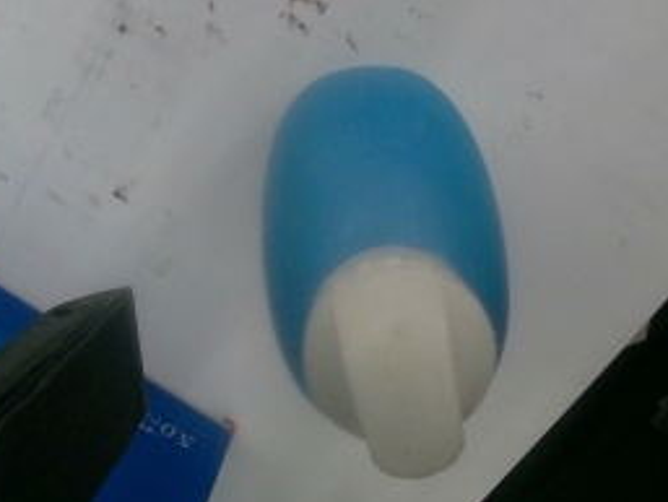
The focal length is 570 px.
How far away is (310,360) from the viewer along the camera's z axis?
0.316ft

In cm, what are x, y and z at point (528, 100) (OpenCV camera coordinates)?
(9.1, -7.0, 26.3)

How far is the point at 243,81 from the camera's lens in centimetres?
26.4

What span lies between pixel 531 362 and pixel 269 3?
220mm

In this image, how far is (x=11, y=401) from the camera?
6.5 cm

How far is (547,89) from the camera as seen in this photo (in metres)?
0.261

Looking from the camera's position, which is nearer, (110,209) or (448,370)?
(448,370)

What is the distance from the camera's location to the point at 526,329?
291 mm

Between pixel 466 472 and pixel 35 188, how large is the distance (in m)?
0.273

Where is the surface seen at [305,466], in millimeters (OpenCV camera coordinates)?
(-16, 122, 315)

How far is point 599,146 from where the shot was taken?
26.7cm

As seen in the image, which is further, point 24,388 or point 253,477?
point 253,477

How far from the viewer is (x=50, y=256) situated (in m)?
0.288

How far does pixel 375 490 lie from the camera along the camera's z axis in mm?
318

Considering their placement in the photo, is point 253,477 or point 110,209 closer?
point 110,209

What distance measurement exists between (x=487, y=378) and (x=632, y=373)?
25.3cm

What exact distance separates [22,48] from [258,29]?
0.109 meters
